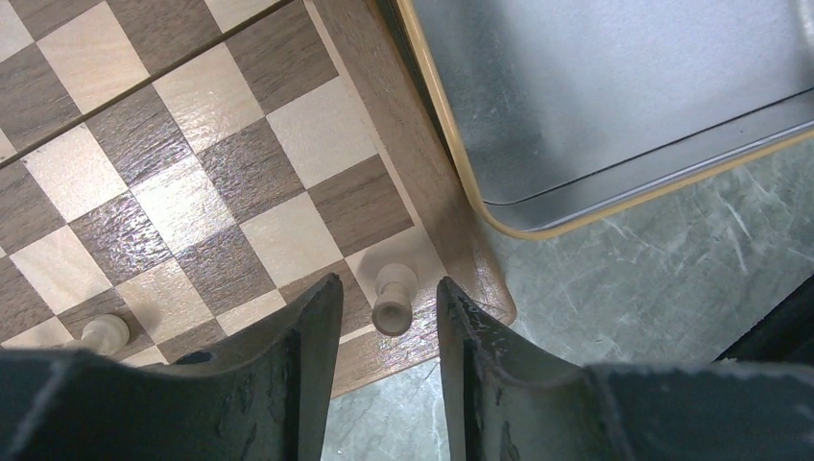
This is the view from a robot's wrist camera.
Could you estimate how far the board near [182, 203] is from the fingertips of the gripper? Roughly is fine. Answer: about 0.08 metres
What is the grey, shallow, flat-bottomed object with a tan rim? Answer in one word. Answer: Tray
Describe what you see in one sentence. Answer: My dark gripper fingers are above a brown-and-cream checkered board with a couple of light game pieces on it, next to a grey tray with a tan rim on a grey marbled surface.
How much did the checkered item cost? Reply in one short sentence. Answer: I can't tell its price from the photo.
